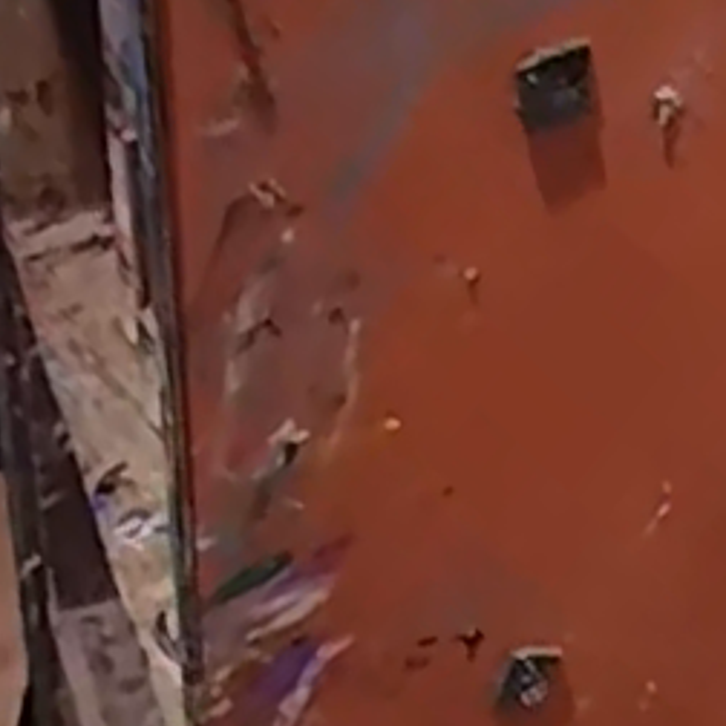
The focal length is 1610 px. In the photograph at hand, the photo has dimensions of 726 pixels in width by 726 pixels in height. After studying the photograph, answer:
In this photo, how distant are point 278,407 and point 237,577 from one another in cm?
7.8

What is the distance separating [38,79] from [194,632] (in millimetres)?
827

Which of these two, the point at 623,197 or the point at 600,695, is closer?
the point at 623,197

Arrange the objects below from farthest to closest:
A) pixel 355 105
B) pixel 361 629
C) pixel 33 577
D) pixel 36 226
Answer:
1. pixel 33 577
2. pixel 36 226
3. pixel 361 629
4. pixel 355 105

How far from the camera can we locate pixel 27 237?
139.8cm

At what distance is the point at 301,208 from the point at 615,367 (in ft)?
0.51

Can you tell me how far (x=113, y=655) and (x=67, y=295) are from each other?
15.51 inches

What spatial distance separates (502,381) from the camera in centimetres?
60.0

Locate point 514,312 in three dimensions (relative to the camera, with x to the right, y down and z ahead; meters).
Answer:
(0.055, -0.018, 0.583)

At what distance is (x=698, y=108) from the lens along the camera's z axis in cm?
56.0

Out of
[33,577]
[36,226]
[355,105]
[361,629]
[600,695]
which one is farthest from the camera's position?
[33,577]

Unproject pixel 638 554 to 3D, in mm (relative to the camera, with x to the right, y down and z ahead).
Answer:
(114, 80, 669)

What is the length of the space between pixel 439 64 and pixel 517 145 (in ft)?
0.14

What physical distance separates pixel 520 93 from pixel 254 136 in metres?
0.09

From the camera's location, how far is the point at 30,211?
1.45 m

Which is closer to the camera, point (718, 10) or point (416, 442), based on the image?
point (718, 10)

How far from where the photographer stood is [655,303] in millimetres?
605

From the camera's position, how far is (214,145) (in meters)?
0.50

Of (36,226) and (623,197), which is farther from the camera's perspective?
(36,226)

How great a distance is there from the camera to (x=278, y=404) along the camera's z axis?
0.57m

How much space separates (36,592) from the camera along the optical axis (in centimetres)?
172.4

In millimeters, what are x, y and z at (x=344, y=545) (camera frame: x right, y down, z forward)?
(-7, 69, 618)

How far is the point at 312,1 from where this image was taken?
1.593ft
